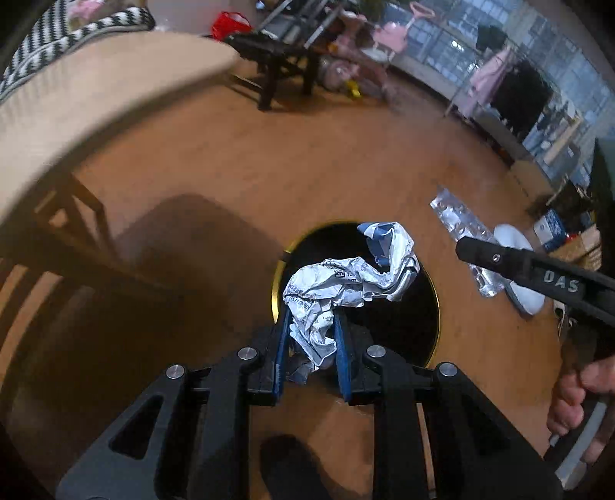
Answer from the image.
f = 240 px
The depth of the point at x=371, y=69 is 46.3 inches.
The depth of the point at x=127, y=203 is 20.0 inches.
The depth of the point at x=451, y=80 is 78.7 inches.
The depth of the point at x=278, y=67 is 29.1 inches.
The depth of the point at x=339, y=80 is 43.8 inches.
The depth of the point at x=178, y=113 is 29.1 inches.
The camera sees the point at x=195, y=300 at a depth of 18.1 inches.
The Euclidean distance from the point at x=451, y=80 to the point at x=127, y=203 measures 134.4 inches.
